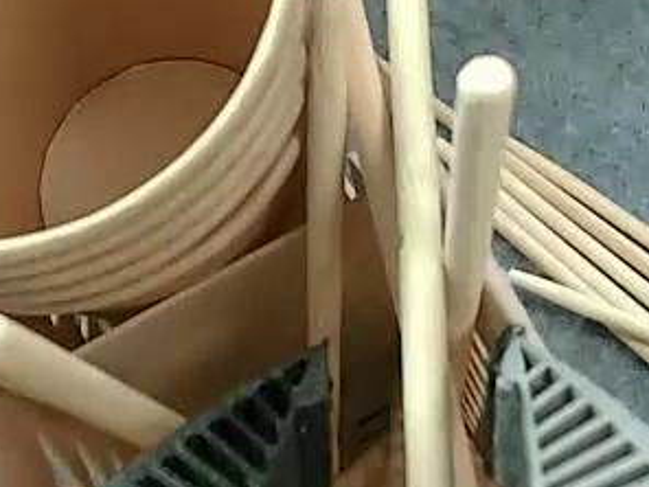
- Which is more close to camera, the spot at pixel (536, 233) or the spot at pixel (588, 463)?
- the spot at pixel (588, 463)
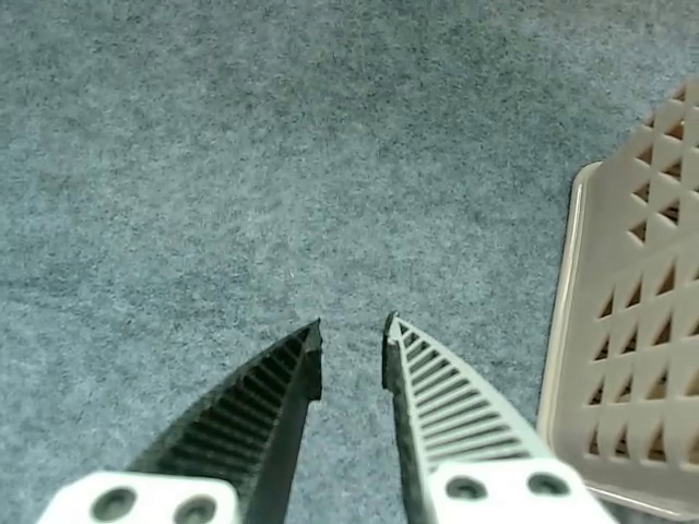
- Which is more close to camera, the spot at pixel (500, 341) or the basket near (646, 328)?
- the basket near (646, 328)
